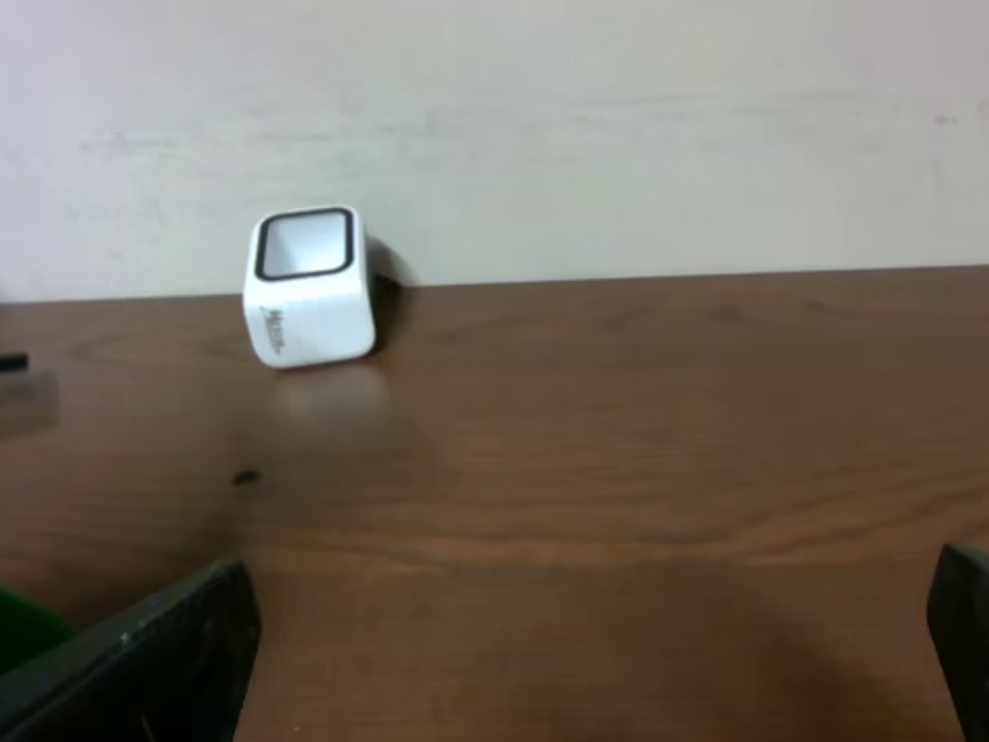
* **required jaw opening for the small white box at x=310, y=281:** 8.7 centimetres
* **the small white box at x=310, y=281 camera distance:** 47.1 centimetres
